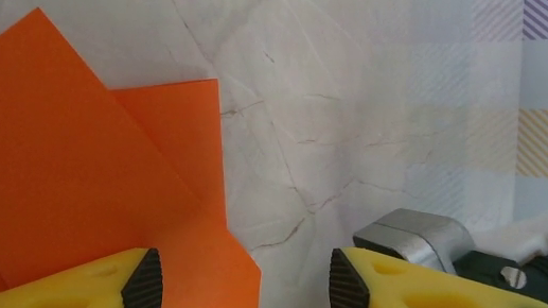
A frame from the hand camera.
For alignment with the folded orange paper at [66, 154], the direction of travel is left.
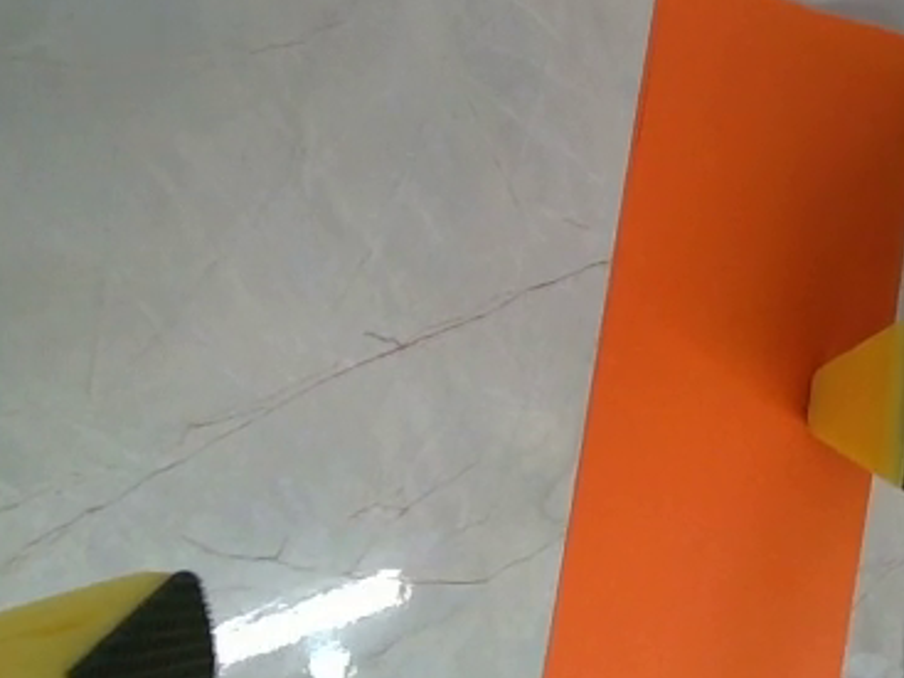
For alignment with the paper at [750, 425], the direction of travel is right.
